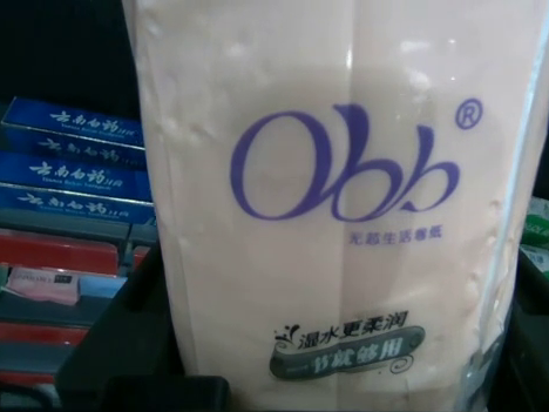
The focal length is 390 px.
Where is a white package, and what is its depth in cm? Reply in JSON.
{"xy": [347, 113], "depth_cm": 5.7}
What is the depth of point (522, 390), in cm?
7.5
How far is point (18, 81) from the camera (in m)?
0.424
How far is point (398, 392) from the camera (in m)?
0.078
